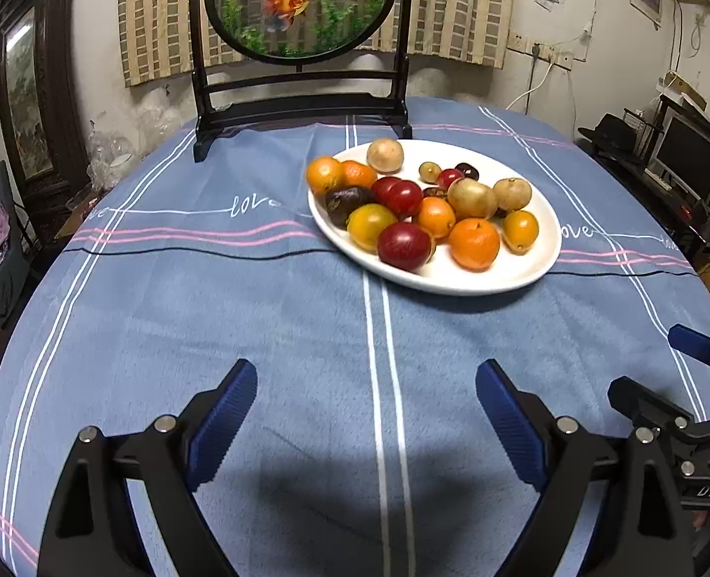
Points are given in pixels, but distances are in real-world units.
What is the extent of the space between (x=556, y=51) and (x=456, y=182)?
1.255 m

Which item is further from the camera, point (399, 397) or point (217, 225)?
point (217, 225)

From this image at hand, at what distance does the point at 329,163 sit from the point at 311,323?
14.5 centimetres

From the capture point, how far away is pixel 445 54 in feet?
2.430

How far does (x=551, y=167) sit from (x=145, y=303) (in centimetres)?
56.9

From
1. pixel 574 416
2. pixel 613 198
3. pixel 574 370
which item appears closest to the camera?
pixel 574 416

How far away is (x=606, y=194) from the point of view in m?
0.356

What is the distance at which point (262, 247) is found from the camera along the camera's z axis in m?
0.266

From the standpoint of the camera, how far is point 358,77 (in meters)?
0.416

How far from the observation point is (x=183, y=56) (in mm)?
737

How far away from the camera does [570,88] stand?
2.823ft

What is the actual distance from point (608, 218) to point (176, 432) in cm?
49.5

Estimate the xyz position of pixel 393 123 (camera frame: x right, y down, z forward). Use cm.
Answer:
(6.6, -28.8, 47.6)

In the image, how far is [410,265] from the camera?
0.212 metres

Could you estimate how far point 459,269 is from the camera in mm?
248

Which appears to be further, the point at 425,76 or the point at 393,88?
the point at 425,76

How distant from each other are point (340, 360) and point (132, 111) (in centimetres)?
143.5

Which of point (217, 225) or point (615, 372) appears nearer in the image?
point (615, 372)

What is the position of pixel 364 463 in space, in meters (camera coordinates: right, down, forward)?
(0.005, 0.099, 0.153)

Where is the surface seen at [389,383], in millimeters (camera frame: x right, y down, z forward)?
(22, 60, 186)

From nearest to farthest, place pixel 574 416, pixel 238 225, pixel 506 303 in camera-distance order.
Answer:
pixel 574 416 < pixel 506 303 < pixel 238 225

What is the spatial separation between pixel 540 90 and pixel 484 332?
4.204 ft

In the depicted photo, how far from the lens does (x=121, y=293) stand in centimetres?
22.2
